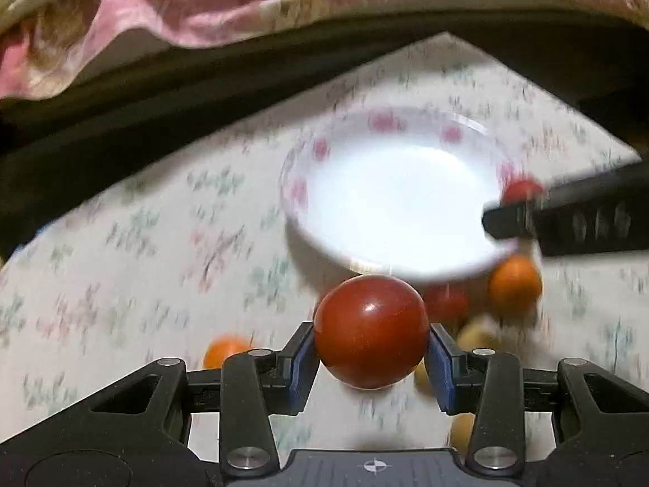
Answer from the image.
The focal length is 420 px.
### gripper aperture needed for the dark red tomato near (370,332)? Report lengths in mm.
Roughly 37 millimeters.

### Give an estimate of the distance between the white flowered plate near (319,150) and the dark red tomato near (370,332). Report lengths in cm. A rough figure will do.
About 23 centimeters.

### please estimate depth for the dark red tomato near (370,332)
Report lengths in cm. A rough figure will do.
Close to 13 centimeters.

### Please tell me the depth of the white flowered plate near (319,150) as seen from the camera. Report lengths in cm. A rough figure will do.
That's 33 centimeters.

